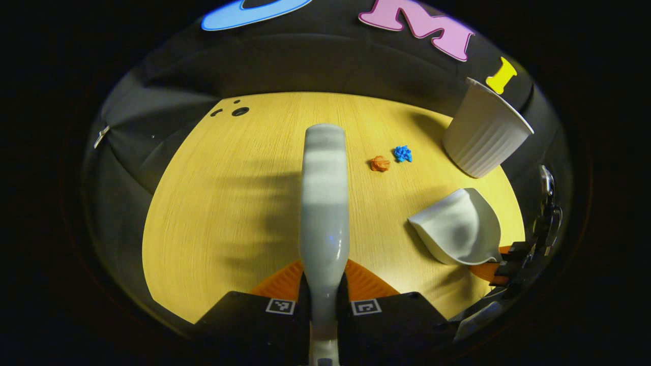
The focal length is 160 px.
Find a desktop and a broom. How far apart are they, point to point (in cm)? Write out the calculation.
Desktop: pixel (228, 204), depth ≈ 23.0 cm
Broom: pixel (323, 204), depth ≈ 10.5 cm
Offset in the image plane ≈ 15.7 cm
Depth offset = 23.0 - 10.5 = 12.5 cm
Total distance = √(offset in the image plane² + depth offset²) = √(15.7² + 12.5²) = 20.1 cm
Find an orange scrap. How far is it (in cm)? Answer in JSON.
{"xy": [380, 163], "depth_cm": 28.2}
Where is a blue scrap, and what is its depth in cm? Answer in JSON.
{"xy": [403, 153], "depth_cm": 31.3}
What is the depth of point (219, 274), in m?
0.17
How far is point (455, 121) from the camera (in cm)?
30.1
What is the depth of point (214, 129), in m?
0.33
